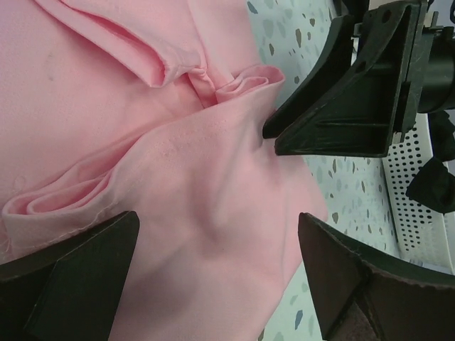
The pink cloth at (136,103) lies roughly 8.1 cm from the fingertips.
